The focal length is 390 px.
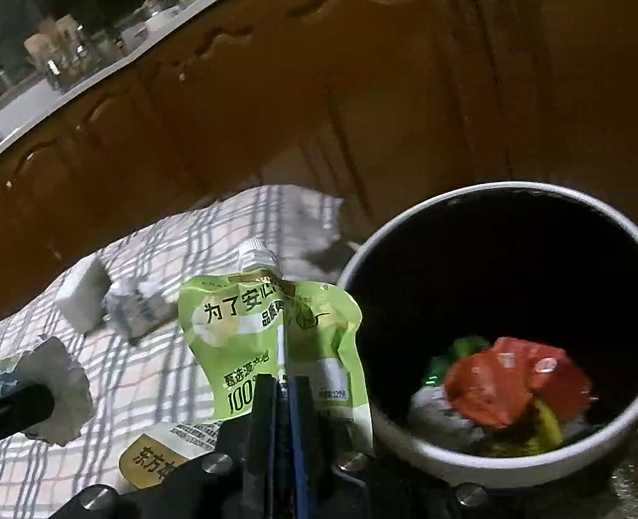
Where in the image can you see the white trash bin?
(510, 459)

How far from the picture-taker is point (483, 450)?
212mm

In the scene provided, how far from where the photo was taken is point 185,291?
157 millimetres

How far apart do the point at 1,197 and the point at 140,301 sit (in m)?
1.326

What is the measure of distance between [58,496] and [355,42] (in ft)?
2.407

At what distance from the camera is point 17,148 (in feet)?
3.591

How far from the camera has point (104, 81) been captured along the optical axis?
1244 millimetres

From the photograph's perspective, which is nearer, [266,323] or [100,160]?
[266,323]

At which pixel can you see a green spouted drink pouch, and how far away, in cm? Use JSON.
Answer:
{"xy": [269, 338], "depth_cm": 14.2}

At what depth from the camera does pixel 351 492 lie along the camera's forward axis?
0.070 metres

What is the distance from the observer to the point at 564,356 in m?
0.208

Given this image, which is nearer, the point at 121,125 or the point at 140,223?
the point at 121,125

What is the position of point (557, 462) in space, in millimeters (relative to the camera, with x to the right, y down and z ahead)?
(93, 73, 114)

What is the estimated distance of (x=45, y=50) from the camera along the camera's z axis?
130.8cm

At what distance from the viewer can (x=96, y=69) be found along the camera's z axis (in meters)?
1.485

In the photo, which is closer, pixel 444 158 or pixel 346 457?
pixel 346 457

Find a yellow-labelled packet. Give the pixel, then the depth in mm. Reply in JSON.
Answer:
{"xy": [168, 452], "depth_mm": 99}

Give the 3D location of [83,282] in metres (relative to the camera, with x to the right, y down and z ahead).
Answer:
(-0.233, 0.021, 0.341)

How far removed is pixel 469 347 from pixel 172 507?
286 millimetres

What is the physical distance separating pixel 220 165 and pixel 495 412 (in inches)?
52.57
